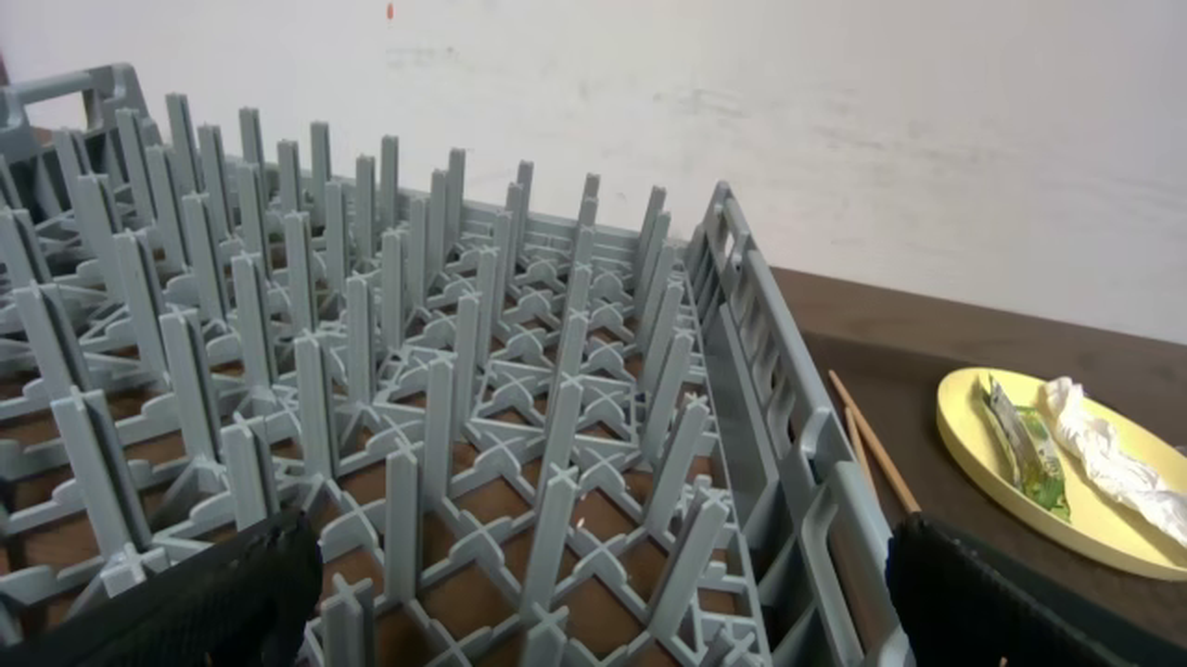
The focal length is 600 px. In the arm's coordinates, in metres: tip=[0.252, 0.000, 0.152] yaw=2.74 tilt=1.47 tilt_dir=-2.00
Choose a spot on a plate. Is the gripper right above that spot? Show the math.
Plate: at (1106, 534)
Where the gripper would land: below the picture
Gap right in the picture: about 0.346 m
Gap up in the picture: about 0.180 m
Picture right, in the arm's axes = (cos(yaw), sin(yaw)) = (cos(2.74), sin(2.74)) = (-0.920, 0.391)
Picture up, in the arm's axes = (-sin(yaw), cos(yaw)) = (-0.391, -0.920)
Move = gap right * picture right + gap up * picture up = 0.346 * (-0.920, 0.391) + 0.180 * (-0.391, -0.920) = (-0.389, -0.030) m
Target = tip + move = (0.252, 0.000) + (-0.389, -0.030) = (-0.137, -0.030) m
Length of the move = sqrt((-0.389)^2 + (-0.030)^2) = 0.390 m
Lined up (within 0.02 m)? 0.390 >= 0.02, so no
